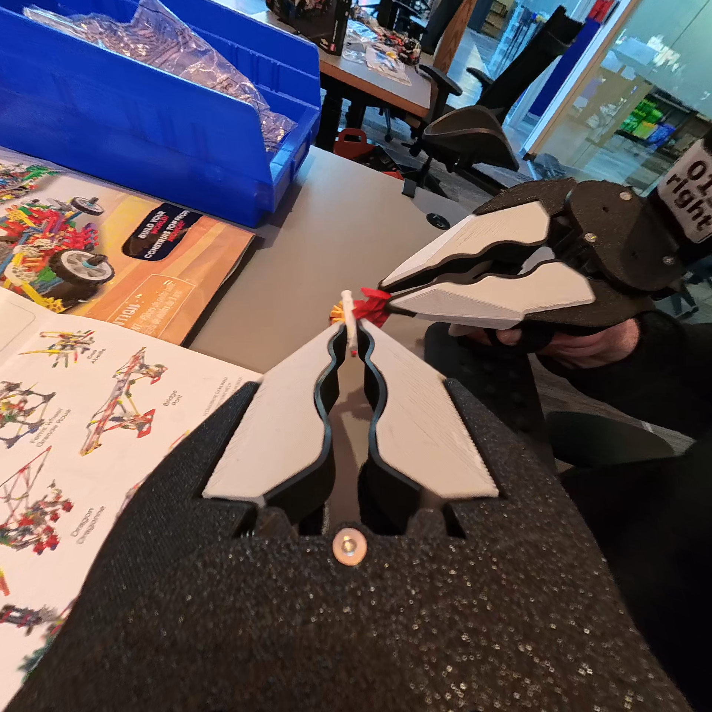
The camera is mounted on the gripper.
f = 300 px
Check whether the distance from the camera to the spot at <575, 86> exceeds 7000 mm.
Nope

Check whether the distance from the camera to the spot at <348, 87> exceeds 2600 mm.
Nope

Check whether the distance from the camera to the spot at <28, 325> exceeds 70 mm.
Yep

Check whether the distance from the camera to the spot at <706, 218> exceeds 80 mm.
Yep

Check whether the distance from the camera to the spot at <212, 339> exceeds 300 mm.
Nope

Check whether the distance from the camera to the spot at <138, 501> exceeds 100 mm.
Nope

